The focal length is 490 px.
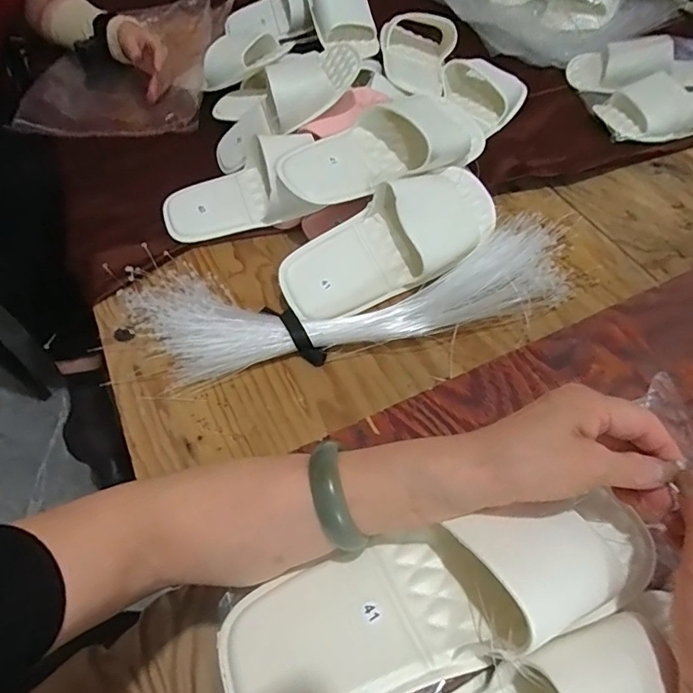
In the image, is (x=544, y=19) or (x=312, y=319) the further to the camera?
(x=544, y=19)

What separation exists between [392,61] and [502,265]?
1.440ft

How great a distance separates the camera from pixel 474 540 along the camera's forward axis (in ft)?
0.922

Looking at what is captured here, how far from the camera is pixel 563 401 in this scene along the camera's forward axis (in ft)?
0.908

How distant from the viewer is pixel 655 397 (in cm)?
36.4

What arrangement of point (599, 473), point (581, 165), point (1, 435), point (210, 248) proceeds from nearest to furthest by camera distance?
point (599, 473), point (210, 248), point (581, 165), point (1, 435)

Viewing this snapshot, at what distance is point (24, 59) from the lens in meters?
0.828

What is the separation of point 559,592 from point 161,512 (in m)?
0.228

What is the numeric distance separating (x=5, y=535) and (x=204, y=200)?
1.416 feet

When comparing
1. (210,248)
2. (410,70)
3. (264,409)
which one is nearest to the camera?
(264,409)

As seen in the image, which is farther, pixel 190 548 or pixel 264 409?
pixel 264 409

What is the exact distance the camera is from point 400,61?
75.4cm

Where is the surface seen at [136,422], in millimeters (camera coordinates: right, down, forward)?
(-190, 69, 442)

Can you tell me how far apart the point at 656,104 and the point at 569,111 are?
0.115 m

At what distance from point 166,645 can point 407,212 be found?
47.2cm

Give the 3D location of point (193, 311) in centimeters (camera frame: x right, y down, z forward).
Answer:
(-15.4, -3.5, 48.8)

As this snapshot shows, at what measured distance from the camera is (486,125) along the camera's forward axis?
70.7 centimetres

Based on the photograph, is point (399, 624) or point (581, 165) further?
point (581, 165)

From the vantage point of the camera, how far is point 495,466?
26.5 centimetres

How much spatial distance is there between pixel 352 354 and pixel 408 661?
0.270 metres

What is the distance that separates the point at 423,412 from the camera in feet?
1.288

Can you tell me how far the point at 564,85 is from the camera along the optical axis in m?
0.787

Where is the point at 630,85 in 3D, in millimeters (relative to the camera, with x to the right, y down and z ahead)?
(424, -390, 726)
